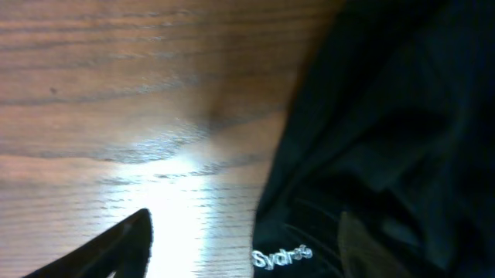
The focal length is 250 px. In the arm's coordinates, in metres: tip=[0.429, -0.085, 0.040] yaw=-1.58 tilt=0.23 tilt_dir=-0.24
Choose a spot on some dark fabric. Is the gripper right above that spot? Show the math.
Dark fabric: at (387, 145)
Where the gripper would land: (240, 178)
Offset right in the picture ≈ 0.076 m
Offset up in the picture ≈ 0.023 m
Picture right, in the arm's axes = (cos(yaw), sin(yaw)) = (cos(-1.58), sin(-1.58)) = (-0.009, -1.000)
Picture up, in the arm's axes = (-sin(yaw), cos(yaw)) = (1.000, -0.009)
Move = offset right × picture right + offset up × picture up = 0.076 × (-0.009, -1.000) + 0.023 × (1.000, -0.009) = (0.022, -0.076) m
Target = tip + move = (0.429, -0.085) + (0.022, -0.076) = (0.451, -0.161) m
Distance to move = √(0.022² + (-0.076)²) = 0.079 m
Lined up (within 0.02 m)? 0.079 ≥ 0.02, so no
